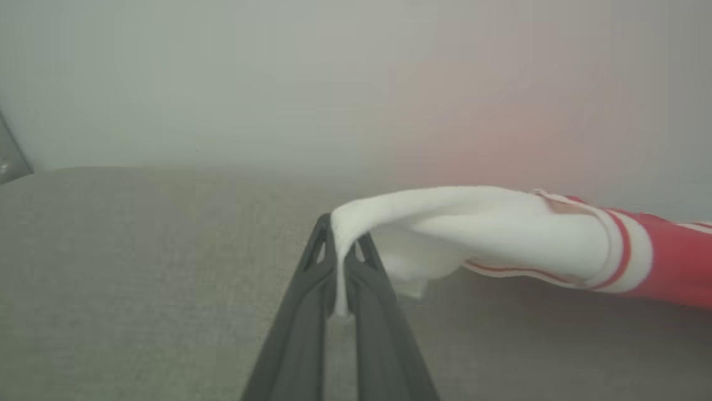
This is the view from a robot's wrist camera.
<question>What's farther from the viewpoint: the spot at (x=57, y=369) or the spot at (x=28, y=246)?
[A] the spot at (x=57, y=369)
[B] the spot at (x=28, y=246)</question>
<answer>[B]</answer>
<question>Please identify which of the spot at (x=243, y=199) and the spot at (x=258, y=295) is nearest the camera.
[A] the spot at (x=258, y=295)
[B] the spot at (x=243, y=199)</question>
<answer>[A]</answer>
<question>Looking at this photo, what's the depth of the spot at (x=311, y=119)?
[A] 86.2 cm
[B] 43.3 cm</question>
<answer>[B]</answer>
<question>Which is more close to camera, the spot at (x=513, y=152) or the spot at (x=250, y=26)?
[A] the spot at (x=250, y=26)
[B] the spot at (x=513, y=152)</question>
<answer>[A]</answer>
